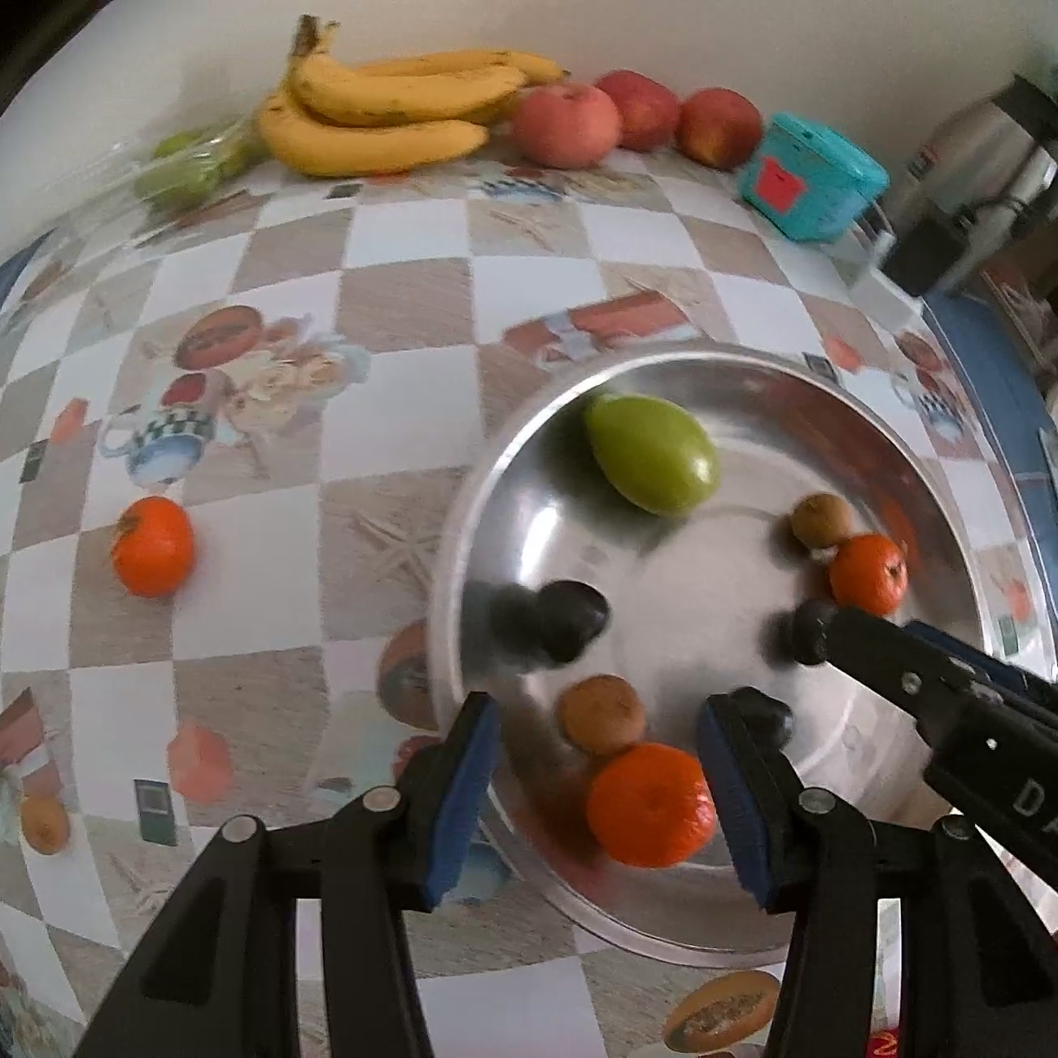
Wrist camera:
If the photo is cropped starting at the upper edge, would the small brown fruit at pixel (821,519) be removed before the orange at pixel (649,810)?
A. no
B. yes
B

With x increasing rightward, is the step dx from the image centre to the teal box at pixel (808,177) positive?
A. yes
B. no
A

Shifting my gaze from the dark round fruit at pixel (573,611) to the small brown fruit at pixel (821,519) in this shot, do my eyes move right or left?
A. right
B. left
A

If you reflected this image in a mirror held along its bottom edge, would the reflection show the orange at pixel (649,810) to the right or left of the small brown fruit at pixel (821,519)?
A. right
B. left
B

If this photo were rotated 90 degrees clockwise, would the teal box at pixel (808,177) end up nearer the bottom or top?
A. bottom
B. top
A

